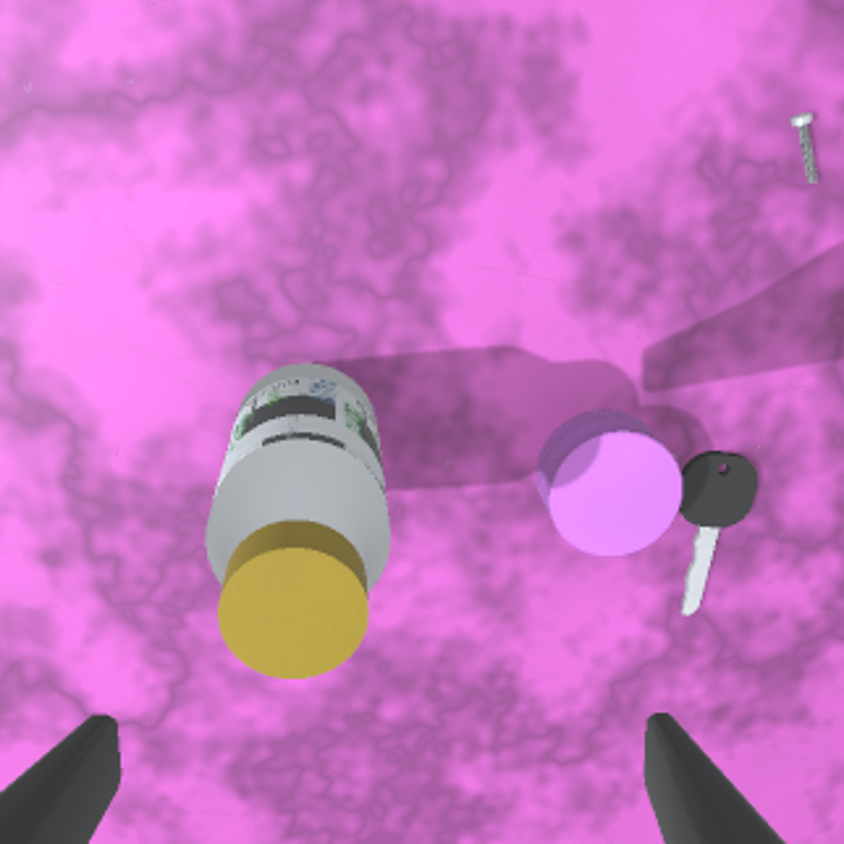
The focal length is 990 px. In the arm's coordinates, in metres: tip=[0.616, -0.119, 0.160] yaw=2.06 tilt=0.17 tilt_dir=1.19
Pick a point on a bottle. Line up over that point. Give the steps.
Bottle: pixel (300, 522)
Going straight down, the gripper lands at: (364, 518)
Offset right in the picture ≈ -0.013 m
Offset up in the picture ≈ 0.006 m
Picture right, in the arm's axes = (cos(yaw), sin(yaw)) = (cos(2.06), sin(2.06)) = (-0.470, 0.883)
Picture up, in the arm's axes = (-sin(yaw), cos(yaw)) = (-0.883, -0.470)
Move = offset right · picture right + offset up · picture up = -0.013 · (-0.470, 0.883) + 0.006 · (-0.883, -0.470) = (0.001, -0.014) m
Target = tip + move = (0.616, -0.119) + (0.001, -0.014) = (0.617, -0.133) m
Length of the move = √(0.001² + (-0.014)²) = 0.014 m
Already lined up (within 0.02 m)? 0.014 < 0.02, so yes
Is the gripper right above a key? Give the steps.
Key: pixel (714, 509)
Going straight down, the gripper lands at: (364, 518)
Offset right in the picture ≈ 0.114 m
Offset up in the picture ≈ -0.041 m
Picture right, in the arm's axes = (cos(yaw), sin(yaw)) = (cos(2.06), sin(2.06)) = (-0.470, 0.883)
Picture up, in the arm's axes = (-sin(yaw), cos(yaw)) = (-0.883, -0.470)
Move = offset right · picture right + offset up · picture up = 0.114 · (-0.470, 0.883) + (-0.041) · (-0.883, -0.470) = (-0.017, 0.120) m
Target = tip + move = (0.616, -0.119) + (-0.017, 0.120) = (0.599, 0.001) m
Length of the move = √((-0.017)² + 0.120²) = 0.121 m
Lined up (within 0.02 m)? 0.121 ≥ 0.02, so no
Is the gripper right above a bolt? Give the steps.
Bolt: pixel (805, 145)
Going straight down, the gripper lands at: (364, 518)
Offset right in the picture ≈ 0.131 m
Offset up in the picture ≈ 0.072 m
Picture right, in the arm's axes = (cos(yaw), sin(yaw)) = (cos(2.06), sin(2.06)) = (-0.470, 0.883)
Picture up, in the arm's axes = (-sin(yaw), cos(yaw)) = (-0.883, -0.470)
Move = offset right · picture right + offset up · picture up = 0.131 · (-0.470, 0.883) + 0.072 · (-0.883, -0.470) = (-0.125, 0.082) m
Target = tip + move = (0.616, -0.119) + (-0.125, 0.082) = (0.491, -0.037) m
Length of the move = √((-0.125)² + 0.082²) = 0.149 m
Lined up (within 0.02 m)? 0.149 ≥ 0.02, so no
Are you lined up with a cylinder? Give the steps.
Cylinder: pixel (609, 483)
Going straight down, the gripper lands at: (364, 518)
Offset right in the picture ≈ 0.074 m
Offset up in the picture ≈ -0.022 m (as if seen from straight overhead; perspective puts the point's pixel above the landing spot)
Picture right, in the arm's axes = (cos(yaw), sin(yaw)) = (cos(2.06), sin(2.06)) = (-0.470, 0.883)
Picture up, in the arm's axes = (-sin(yaw), cos(yaw)) = (-0.883, -0.470)
Move = offset right · picture right + offset up · picture up = 0.074 · (-0.470, 0.883) + (-0.022) · (-0.883, -0.470) = (-0.015, 0.076) m
Target = tip + move = (0.616, -0.119) + (-0.015, 0.076) = (0.601, -0.043) m
Length of the move = √((-0.015)² + 0.076²) = 0.077 m
Lined up (within 0.02 m)? 0.077 ≥ 0.02, so no
